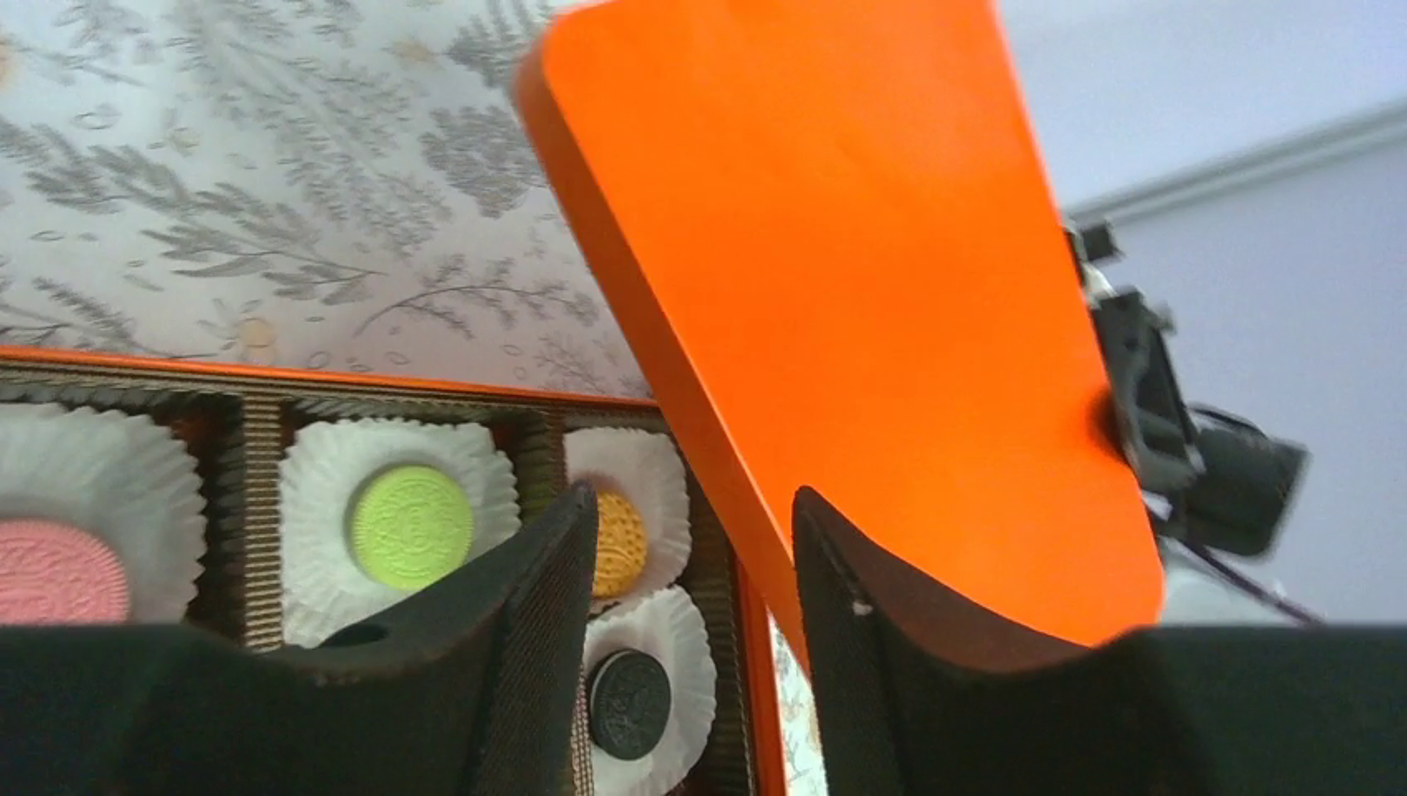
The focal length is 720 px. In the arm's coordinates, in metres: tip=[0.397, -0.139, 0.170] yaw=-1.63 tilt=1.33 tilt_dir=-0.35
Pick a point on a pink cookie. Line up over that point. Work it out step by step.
Pink cookie: at (60, 571)
Spot straight below the gripper: (354, 548)
Gap right in the picture ~ -0.073 m
Gap up in the picture ~ -0.013 m
Picture right, in the arm's axes = (cos(yaw), sin(yaw)) = (cos(-1.63), sin(-1.63)) = (-0.059, -0.998)
Picture up, in the arm's axes = (-sin(yaw), cos(yaw)) = (0.998, -0.059)
Move = gap right * picture right + gap up * picture up = -0.073 * (-0.059, -0.998) + (-0.013) * (0.998, -0.059) = (-0.009, 0.074) m
Goal = tip + move = (0.397, -0.139) + (-0.009, 0.074) = (0.388, -0.065) m
Distance to move = sqrt((-0.009)**2 + 0.074**2) = 0.075 m
Lined up before moving (within 0.02 m)? 0.075 >= 0.02, so no
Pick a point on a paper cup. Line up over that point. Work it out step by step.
Paper cup: at (344, 451)
Spot straight below the gripper: (354, 548)
Gap right in the picture ~ -0.010 m
Gap up in the picture ~ 0.030 m
Picture right, in the arm's axes = (cos(yaw), sin(yaw)) = (cos(-1.63), sin(-1.63)) = (-0.059, -0.998)
Picture up, in the arm's axes = (-sin(yaw), cos(yaw)) = (0.998, -0.059)
Move = gap right * picture right + gap up * picture up = -0.010 * (-0.059, -0.998) + 0.030 * (0.998, -0.059) = (0.031, 0.008) m
Goal = tip + move = (0.397, -0.139) + (0.031, 0.008) = (0.428, -0.131) m
Distance to move = sqrt(0.031**2 + 0.008**2) = 0.032 m
Lined up before moving (within 0.02 m)? 0.032 >= 0.02, so no
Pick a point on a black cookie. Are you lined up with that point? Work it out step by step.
Black cookie: at (628, 687)
Spot straight below the gripper: (354, 548)
Gap right in the picture ~ 0.132 m
Gap up in the picture ~ -0.048 m
Picture right, in the arm's axes = (cos(yaw), sin(yaw)) = (cos(-1.63), sin(-1.63)) = (-0.059, -0.998)
Picture up, in the arm's axes = (-sin(yaw), cos(yaw)) = (0.998, -0.059)
Move = gap right * picture right + gap up * picture up = 0.132 * (-0.059, -0.998) + (-0.048) * (0.998, -0.059) = (-0.056, -0.129) m
Goal = tip + move = (0.397, -0.139) + (-0.056, -0.129) = (0.341, -0.268) m
Distance to move = sqrt((-0.056)**2 + (-0.129)**2) = 0.141 m
Lined up (within 0.02 m)? 0.141 >= 0.02, so no
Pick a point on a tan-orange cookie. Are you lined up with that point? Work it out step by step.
Tan-orange cookie: at (623, 546)
Spot straight below the gripper: (354, 548)
Gap right in the picture ~ 0.122 m
Gap up in the picture ~ 0.013 m
Picture right, in the arm's axes = (cos(yaw), sin(yaw)) = (cos(-1.63), sin(-1.63)) = (-0.059, -0.998)
Picture up, in the arm's axes = (-sin(yaw), cos(yaw)) = (0.998, -0.059)
Move = gap right * picture right + gap up * picture up = 0.122 * (-0.059, -0.998) + 0.013 * (0.998, -0.059) = (0.006, -0.123) m
Goal = tip + move = (0.397, -0.139) + (0.006, -0.123) = (0.403, -0.262) m
Distance to move = sqrt(0.006**2 + (-0.123)**2) = 0.123 m
Lined up (within 0.02 m)? 0.123 >= 0.02, so no
